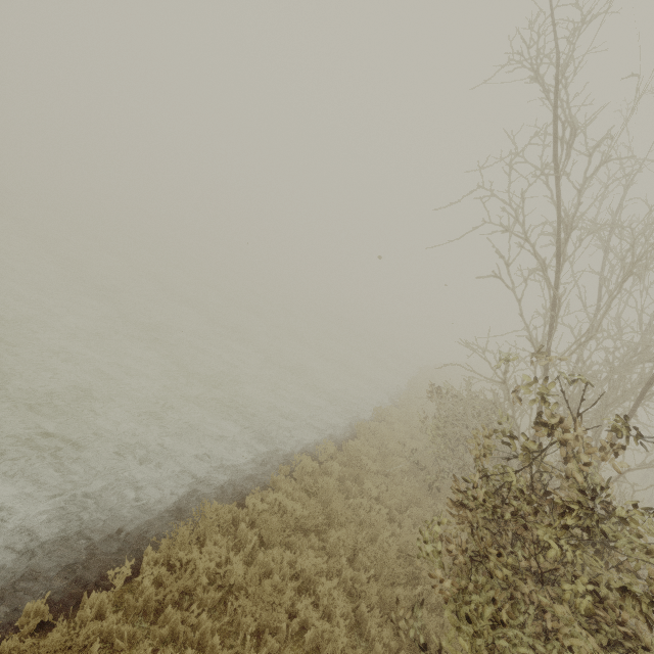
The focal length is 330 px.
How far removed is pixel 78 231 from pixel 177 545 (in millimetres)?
34178

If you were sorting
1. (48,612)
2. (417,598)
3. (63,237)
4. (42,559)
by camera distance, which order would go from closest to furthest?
1. (48,612)
2. (42,559)
3. (417,598)
4. (63,237)

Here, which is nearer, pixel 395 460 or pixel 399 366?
pixel 395 460

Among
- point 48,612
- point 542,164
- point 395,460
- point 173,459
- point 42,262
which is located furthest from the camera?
point 42,262

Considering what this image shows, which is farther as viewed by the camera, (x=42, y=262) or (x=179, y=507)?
(x=42, y=262)

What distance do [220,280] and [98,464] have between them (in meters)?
27.9

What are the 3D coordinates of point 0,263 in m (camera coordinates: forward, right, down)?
(16.38, -16.35, -3.20)

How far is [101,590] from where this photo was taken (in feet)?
16.2

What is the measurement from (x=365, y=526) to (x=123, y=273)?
23180mm

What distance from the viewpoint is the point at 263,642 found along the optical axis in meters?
5.00

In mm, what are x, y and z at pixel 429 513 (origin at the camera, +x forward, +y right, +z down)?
(9062, 2846, 5168)

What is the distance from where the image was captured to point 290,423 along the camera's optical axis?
39.0 feet

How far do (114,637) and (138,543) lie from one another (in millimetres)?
1558

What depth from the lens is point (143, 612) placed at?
4.86 meters

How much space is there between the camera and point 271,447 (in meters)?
10.1

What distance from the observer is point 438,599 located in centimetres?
646

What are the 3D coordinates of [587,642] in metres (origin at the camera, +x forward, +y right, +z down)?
(3.06, 2.44, 2.95)

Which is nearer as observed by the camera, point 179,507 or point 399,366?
point 179,507

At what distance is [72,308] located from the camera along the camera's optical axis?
1490cm

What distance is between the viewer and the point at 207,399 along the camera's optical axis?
39.0 feet

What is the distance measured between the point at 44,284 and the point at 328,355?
52.5 feet

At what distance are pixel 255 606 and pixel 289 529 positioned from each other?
1.44 metres
